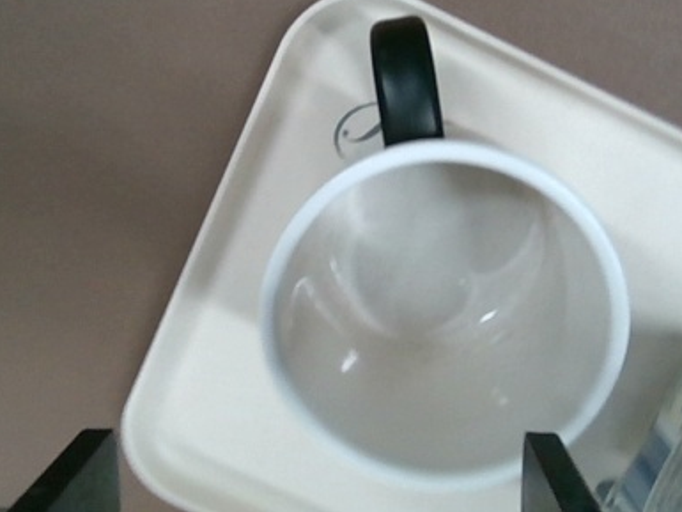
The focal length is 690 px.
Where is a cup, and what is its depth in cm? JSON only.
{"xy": [447, 303], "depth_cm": 26.1}
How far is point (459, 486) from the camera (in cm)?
18.3
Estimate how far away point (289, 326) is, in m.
0.18
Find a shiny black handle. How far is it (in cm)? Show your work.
Position in the image: (399, 41)
Edges: (376, 84), (434, 75)
Size in the image = sqrt((434 - 376)^2 + (84 - 75)^2) = 59 px
Real size: about 1.5 cm
Distance = focal length * real size / size in the image = 690 * 1.5 / 59 = 17.5 cm
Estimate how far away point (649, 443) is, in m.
0.26
